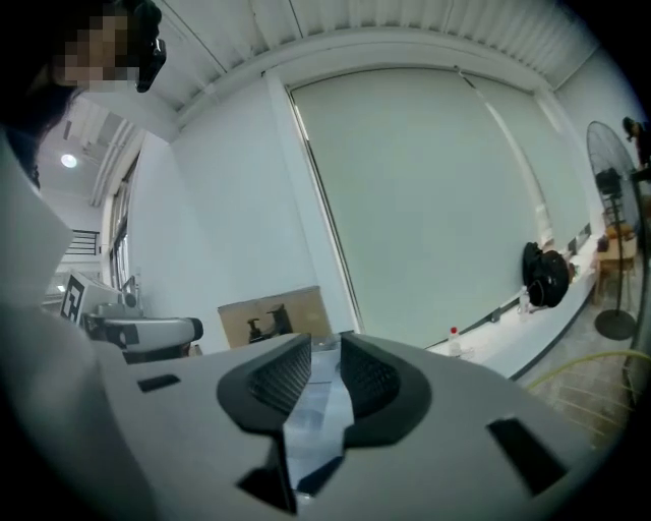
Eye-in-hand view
* **deeper of pixel (211, 367) and pixel (336, 128):** pixel (336, 128)
* **lens-to-pixel (434, 256) distance:** 720mm
* **pixel (272, 235) camera distance:** 677mm
* **depth to pixel (262, 247):** 684mm
* **pixel (306, 158) camera range:** 668mm
* **lens-to-pixel (290, 231) distance:** 662mm
